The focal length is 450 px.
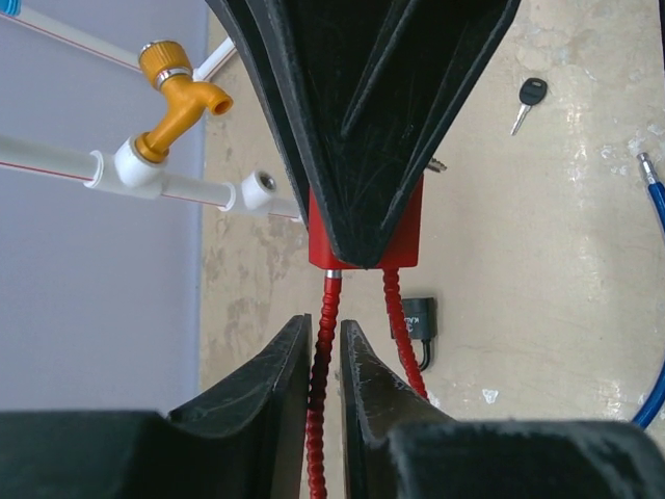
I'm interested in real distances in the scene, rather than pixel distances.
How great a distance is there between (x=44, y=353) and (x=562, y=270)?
692 mm

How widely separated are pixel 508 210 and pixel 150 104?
0.638 meters

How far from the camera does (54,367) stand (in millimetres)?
657

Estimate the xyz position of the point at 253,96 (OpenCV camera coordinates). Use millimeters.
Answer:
(-136, -263, 774)

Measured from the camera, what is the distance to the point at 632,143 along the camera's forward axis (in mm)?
419

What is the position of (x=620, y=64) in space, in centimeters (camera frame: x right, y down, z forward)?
(28.7, -18.3, 43.0)

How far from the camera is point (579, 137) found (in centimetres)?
44.9

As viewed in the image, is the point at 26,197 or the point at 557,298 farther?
the point at 26,197

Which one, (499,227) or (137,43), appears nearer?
(499,227)

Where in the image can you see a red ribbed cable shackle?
(323,313)

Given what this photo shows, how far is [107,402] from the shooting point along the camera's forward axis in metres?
0.710

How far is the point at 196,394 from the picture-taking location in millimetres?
807

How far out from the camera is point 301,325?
0.428 feet

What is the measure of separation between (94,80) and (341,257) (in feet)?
2.496

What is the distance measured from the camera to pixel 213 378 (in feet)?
2.598

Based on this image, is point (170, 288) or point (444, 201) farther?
point (170, 288)

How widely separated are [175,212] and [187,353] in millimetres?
260

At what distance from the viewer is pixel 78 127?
0.697m
